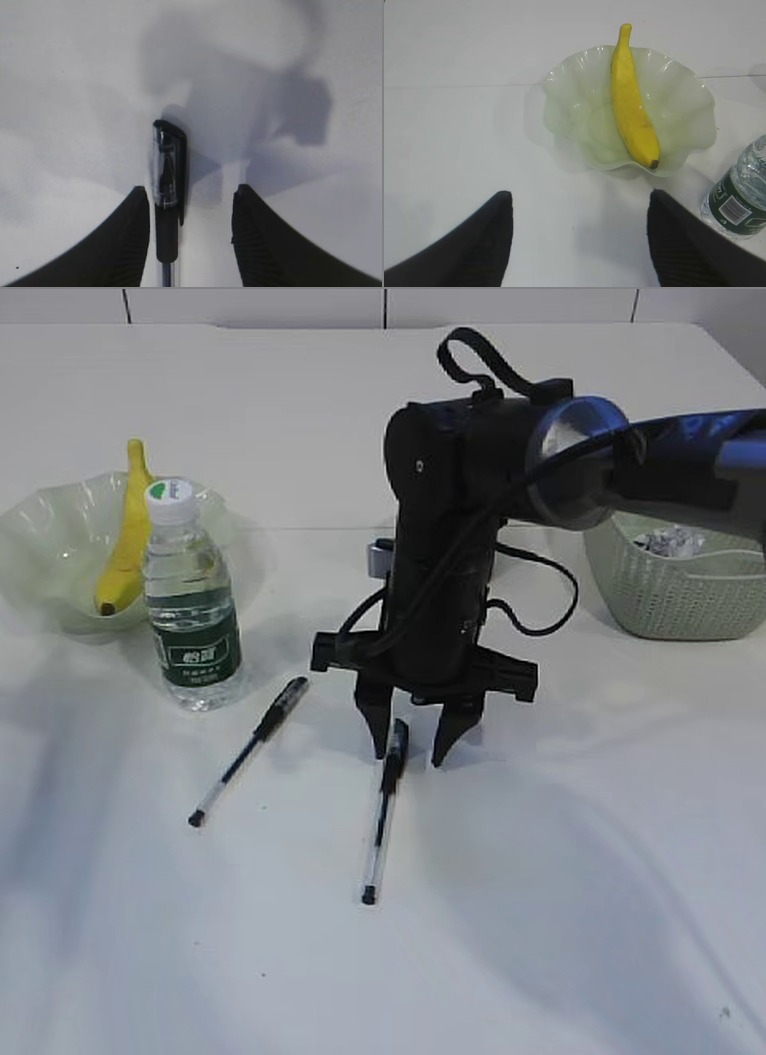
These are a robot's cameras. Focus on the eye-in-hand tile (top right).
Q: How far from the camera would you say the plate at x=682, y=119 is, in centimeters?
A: 39.2 cm
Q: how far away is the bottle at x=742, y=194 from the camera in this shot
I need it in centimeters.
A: 25.6 cm
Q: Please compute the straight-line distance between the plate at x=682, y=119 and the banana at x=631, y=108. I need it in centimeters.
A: 7.1 cm
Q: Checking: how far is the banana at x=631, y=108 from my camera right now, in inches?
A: 15.1 in
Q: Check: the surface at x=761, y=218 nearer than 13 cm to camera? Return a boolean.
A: False
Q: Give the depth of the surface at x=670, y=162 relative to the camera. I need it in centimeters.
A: 33.1 cm
